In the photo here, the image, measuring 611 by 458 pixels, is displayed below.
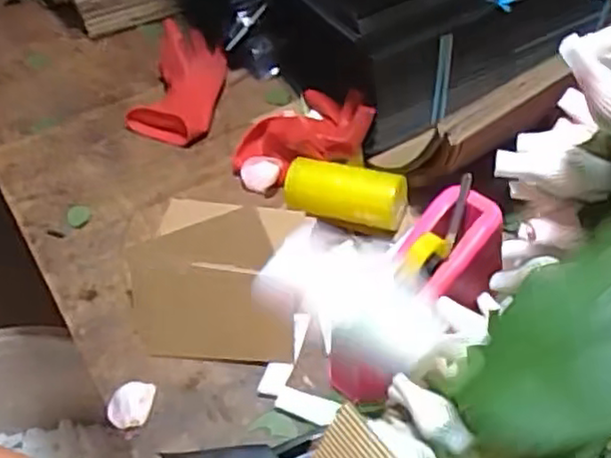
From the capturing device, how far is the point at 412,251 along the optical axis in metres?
0.632

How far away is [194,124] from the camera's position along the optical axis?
0.925 m

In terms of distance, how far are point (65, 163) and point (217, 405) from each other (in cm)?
40.2

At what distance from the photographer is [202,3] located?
117.1 cm

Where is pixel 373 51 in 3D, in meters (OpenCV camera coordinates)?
(0.073, -0.183, 0.705)

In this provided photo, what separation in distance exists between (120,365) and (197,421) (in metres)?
0.104

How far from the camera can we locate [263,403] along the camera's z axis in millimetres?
645

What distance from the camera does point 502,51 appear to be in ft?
2.705

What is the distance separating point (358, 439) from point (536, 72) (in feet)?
1.306

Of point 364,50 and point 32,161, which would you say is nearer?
point 364,50

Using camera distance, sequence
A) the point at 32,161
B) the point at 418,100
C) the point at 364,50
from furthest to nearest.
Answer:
the point at 32,161 → the point at 418,100 → the point at 364,50

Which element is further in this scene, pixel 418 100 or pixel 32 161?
pixel 32 161

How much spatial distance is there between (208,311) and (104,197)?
22.1 centimetres

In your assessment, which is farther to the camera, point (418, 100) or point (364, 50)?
point (418, 100)

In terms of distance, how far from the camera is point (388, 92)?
29.43 inches

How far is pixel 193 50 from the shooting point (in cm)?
101.1

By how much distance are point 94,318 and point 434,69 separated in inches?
17.54

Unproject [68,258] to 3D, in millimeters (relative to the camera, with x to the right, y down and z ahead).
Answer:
(-238, 31, 805)

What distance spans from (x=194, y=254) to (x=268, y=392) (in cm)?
14.8

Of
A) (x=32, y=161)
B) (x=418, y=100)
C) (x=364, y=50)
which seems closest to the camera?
(x=364, y=50)

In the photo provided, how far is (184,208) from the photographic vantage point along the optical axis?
30.02 inches

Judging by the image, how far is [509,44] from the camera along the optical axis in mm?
813

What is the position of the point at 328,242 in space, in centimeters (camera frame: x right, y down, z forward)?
(2.7, 1.3, 67.4)
